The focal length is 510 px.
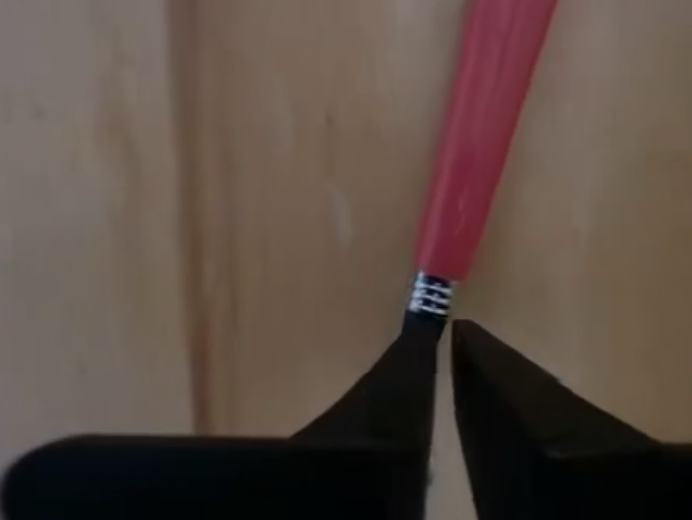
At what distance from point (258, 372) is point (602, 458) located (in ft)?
0.261

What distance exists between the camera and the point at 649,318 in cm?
10.5

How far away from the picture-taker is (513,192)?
9.8 cm

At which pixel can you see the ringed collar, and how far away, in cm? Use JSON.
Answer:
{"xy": [431, 296], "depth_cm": 10.2}

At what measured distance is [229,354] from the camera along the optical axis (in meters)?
0.111

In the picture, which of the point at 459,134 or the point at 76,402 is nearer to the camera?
the point at 459,134

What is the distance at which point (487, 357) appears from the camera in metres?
0.084

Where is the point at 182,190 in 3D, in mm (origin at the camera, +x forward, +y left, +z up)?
(105, 32, 14)

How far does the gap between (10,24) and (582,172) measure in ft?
0.368

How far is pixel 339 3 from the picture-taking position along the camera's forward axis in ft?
0.310

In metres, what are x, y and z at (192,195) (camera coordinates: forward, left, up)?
(0.105, 0.030, 0.013)

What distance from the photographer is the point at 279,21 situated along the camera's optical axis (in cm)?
9.6

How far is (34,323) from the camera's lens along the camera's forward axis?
0.111 metres

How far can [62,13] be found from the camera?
98 mm

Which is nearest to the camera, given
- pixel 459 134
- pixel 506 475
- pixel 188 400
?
pixel 506 475

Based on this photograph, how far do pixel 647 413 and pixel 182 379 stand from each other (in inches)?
4.20

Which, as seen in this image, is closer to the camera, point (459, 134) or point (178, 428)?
point (459, 134)

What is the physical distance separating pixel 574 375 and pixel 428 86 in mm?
70
